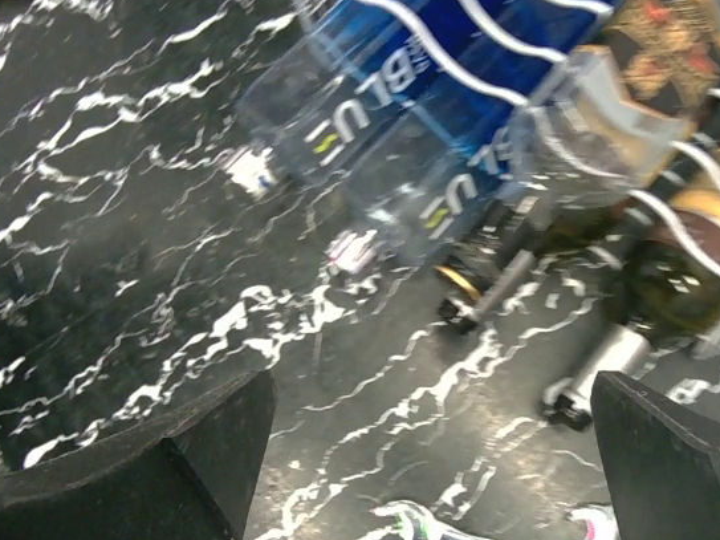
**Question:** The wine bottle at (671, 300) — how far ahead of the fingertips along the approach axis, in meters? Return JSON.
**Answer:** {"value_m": 0.148}

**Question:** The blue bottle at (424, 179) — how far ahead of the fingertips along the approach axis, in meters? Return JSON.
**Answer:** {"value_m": 0.240}

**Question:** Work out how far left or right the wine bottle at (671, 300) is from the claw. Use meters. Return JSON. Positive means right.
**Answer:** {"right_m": 0.148}

